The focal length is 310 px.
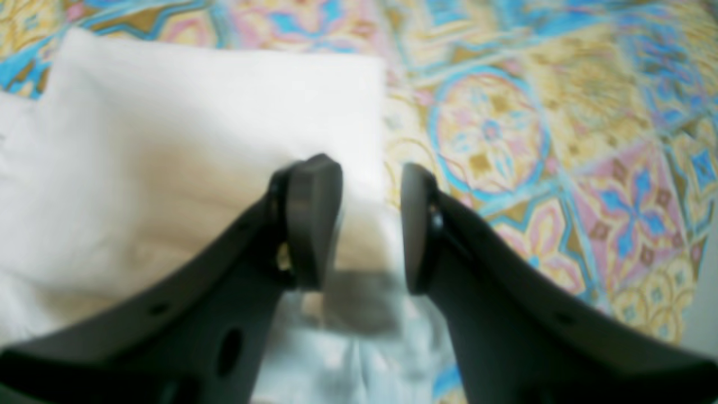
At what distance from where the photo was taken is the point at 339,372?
0.177m

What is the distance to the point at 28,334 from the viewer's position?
0.490 feet

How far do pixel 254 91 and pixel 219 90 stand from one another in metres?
0.019

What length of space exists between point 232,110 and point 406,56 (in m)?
0.112

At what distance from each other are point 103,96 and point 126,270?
9.3cm

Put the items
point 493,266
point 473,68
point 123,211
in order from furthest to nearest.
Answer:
point 473,68
point 123,211
point 493,266

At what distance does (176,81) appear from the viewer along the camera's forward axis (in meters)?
0.169

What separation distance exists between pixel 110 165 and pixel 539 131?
0.857 feet

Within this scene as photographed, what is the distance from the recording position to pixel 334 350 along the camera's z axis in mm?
176

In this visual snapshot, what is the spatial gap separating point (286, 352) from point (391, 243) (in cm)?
8.6

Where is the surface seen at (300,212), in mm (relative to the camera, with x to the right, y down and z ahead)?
(-16, 3, 86)

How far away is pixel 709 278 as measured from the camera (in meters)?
0.233

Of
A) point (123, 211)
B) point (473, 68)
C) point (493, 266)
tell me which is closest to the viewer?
point (493, 266)

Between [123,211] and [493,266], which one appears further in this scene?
[123,211]

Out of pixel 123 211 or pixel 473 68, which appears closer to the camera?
pixel 123 211

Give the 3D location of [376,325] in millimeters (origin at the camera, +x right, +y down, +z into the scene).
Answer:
(10, 72, 179)

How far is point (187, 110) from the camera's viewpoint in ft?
0.555

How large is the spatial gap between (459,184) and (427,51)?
8.8cm

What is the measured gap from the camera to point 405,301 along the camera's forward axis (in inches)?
7.29

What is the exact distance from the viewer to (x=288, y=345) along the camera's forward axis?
0.565ft

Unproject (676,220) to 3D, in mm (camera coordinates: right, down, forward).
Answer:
(241, 14, 230)

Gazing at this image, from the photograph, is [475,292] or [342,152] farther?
[342,152]

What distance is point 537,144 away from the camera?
21.0 centimetres
